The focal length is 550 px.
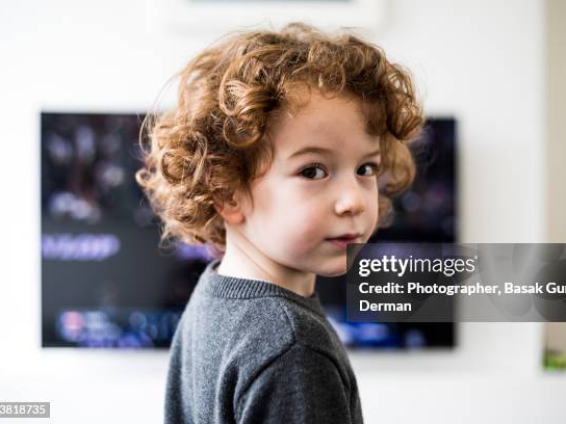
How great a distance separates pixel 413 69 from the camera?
4.89 feet

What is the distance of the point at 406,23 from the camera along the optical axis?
149cm

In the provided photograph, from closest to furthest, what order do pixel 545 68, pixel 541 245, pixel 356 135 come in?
pixel 356 135 → pixel 541 245 → pixel 545 68

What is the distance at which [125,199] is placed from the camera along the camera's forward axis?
1.48 metres

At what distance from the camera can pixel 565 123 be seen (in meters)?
1.68

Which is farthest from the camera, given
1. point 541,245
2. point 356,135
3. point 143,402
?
point 143,402

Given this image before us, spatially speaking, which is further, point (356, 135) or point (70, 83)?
point (70, 83)

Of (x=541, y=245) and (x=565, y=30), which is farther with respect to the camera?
(x=565, y=30)

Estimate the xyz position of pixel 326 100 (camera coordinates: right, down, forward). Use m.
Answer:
(0.03, -0.09, 0.43)

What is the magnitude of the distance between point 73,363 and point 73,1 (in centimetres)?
97

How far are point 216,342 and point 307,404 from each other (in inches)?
3.9

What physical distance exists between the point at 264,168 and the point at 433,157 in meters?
1.11

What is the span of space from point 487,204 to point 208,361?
1.27 m

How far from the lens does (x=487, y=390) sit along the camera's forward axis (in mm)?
1439

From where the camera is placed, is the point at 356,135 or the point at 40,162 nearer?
the point at 356,135

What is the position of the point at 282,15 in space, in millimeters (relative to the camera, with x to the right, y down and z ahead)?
(-1, -514, 1447)

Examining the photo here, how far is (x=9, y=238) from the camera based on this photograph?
4.85 ft

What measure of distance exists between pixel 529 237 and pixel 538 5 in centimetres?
62

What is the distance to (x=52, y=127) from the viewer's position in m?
1.47

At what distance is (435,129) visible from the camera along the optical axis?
1.49 m

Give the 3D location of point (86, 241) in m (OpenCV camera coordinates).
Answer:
(-0.52, 0.08, 1.47)

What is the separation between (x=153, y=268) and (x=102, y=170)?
291 mm

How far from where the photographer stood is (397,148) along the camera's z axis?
61 cm
